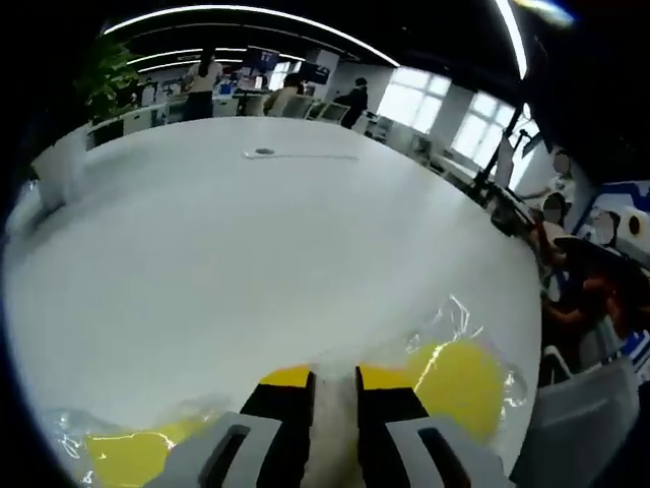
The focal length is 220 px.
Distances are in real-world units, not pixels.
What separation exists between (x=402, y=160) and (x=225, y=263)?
2.479 ft

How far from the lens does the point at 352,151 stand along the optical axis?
0.55 meters

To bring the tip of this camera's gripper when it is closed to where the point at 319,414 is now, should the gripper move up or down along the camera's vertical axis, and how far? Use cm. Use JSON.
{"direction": "down", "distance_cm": 3.9}

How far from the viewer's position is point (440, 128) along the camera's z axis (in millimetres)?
3323

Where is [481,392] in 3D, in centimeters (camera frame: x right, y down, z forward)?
(13.0, 11.6, 13.2)

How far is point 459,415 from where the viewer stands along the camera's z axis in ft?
0.32

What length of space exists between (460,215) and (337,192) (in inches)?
13.46

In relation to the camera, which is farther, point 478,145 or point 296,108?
point 478,145

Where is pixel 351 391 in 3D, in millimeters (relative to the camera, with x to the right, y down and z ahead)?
(10, 83, 120)

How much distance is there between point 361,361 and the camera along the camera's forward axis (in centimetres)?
13.8

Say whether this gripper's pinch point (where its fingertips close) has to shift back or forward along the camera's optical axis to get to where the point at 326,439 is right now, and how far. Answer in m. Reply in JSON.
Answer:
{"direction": "back", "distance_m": 0.031}

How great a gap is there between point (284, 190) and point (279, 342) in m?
0.21

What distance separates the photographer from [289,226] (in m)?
0.22

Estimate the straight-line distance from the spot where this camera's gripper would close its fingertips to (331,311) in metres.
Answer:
0.04

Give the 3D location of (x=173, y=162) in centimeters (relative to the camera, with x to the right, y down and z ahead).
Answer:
(-28.1, -17.4, 26.1)

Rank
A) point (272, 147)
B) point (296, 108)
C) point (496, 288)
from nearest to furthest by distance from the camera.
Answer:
point (496, 288), point (272, 147), point (296, 108)

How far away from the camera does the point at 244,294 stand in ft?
0.49

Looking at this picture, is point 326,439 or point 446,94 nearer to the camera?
point 326,439

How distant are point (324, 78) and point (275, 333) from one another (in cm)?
376.1

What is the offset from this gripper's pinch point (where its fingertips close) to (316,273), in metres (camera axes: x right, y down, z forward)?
(-0.014, -0.041, 0.060)

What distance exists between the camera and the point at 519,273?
36.1 centimetres

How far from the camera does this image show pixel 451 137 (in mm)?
3241

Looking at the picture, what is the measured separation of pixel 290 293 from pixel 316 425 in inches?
3.87

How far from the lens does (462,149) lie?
3.18 metres

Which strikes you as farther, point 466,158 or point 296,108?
point 466,158

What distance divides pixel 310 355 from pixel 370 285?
0.292ft

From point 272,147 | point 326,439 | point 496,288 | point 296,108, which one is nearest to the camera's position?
point 326,439
